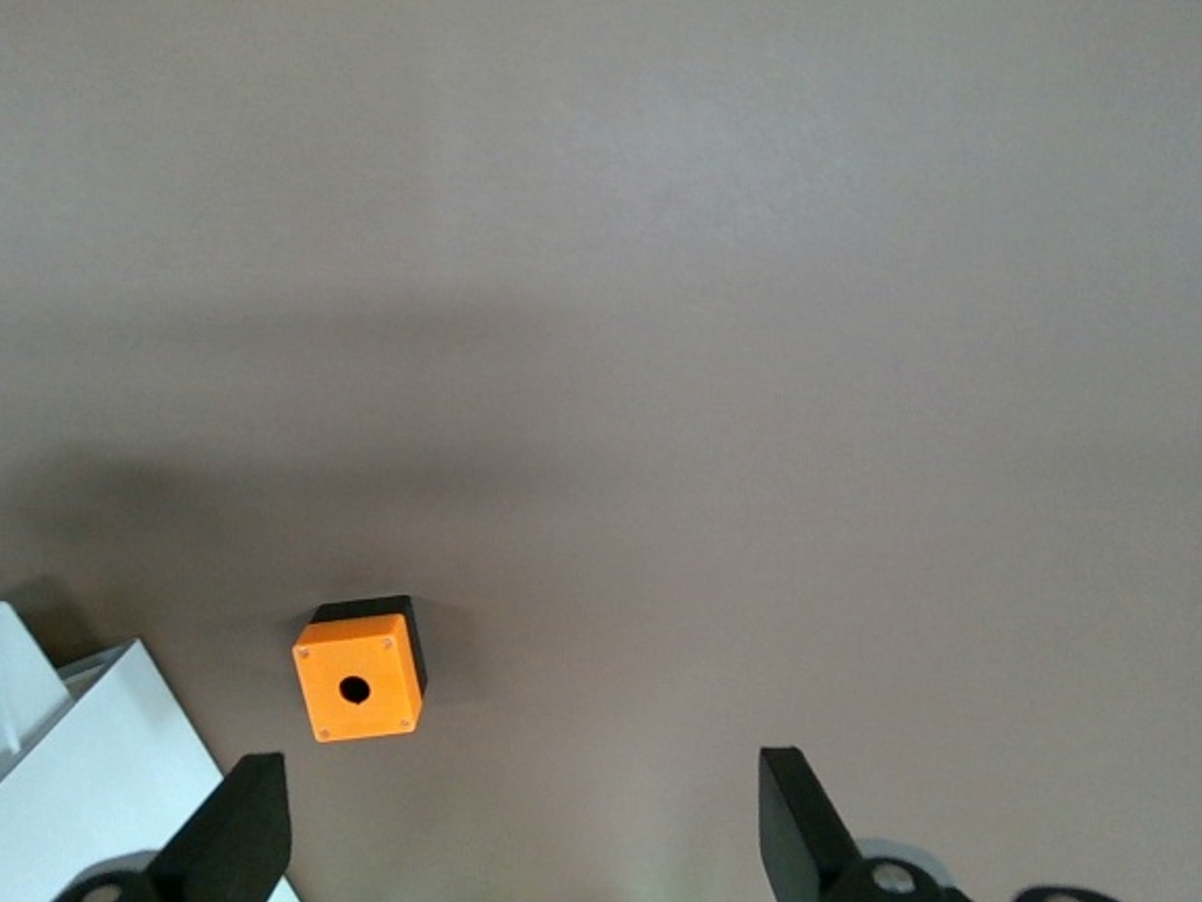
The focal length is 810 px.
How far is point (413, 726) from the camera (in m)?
0.569
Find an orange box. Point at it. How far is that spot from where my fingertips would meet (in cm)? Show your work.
Where the fingertips would meet: at (524, 762), depth ≈ 16.4 cm
Orange box: at (357, 654), depth ≈ 55.1 cm
Forward = object depth - fingertip depth = 55.1 - 16.4 = 38.7 cm
Right of the fingertips ≈ -14.0 cm
Down from the fingertips ≈ 6.7 cm
Total distance = sqrt(forward^2 + right^2 + down^2) = sqrt(38.7^2 + (-14.0)^2 + 6.7^2) = 41.7 cm
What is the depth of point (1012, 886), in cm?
70.3
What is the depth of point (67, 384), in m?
0.555
